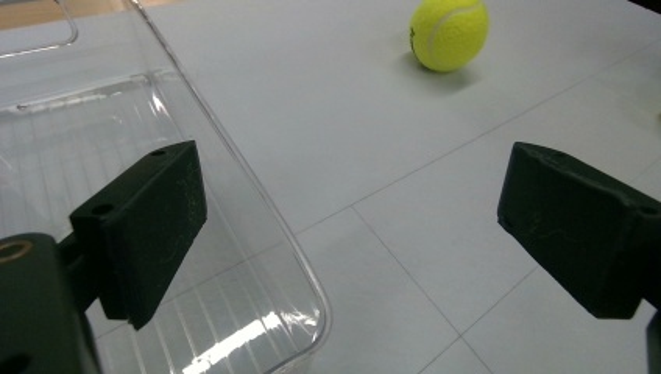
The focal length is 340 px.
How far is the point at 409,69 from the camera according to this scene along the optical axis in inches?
12.23

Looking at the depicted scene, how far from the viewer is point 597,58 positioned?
14.40 inches

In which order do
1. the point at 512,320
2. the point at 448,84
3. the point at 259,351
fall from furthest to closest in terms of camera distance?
the point at 448,84 > the point at 512,320 > the point at 259,351

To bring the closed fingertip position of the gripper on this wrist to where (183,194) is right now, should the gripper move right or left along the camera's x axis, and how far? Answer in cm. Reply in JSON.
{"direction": "left", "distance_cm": 4.2}

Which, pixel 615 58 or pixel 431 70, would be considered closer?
pixel 431 70

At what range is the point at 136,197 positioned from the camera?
68mm

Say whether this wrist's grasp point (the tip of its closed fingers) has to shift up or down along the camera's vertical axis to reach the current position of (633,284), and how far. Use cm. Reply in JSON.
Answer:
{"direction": "down", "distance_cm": 2.4}

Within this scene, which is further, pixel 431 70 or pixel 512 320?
pixel 431 70

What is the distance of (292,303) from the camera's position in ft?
0.553

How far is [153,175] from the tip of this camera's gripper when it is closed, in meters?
0.055

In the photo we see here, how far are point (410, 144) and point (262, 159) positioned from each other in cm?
10.8

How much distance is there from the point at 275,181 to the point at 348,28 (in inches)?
8.44

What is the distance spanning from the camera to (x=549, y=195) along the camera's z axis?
7.8 cm

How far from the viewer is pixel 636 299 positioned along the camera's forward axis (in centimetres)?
6.7

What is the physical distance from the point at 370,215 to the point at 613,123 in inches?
9.88

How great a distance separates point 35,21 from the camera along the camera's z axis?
341 millimetres

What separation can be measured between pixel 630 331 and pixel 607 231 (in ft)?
0.554

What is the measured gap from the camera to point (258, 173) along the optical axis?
0.216m

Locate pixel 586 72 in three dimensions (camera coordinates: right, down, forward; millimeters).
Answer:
(263, -118, 344)

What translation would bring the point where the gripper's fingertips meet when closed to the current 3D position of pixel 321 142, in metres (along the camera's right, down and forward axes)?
(-0.011, -0.027, 0.132)

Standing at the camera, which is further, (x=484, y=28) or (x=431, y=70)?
(x=431, y=70)

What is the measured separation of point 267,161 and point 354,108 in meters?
0.088

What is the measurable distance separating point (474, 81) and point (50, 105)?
34.0cm

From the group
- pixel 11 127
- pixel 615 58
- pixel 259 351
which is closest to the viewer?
pixel 259 351

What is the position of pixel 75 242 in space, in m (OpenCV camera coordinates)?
(-0.049, 0.011, 0.064)

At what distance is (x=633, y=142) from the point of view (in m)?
0.280

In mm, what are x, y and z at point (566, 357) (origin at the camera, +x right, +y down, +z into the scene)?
(117, 85, 167)
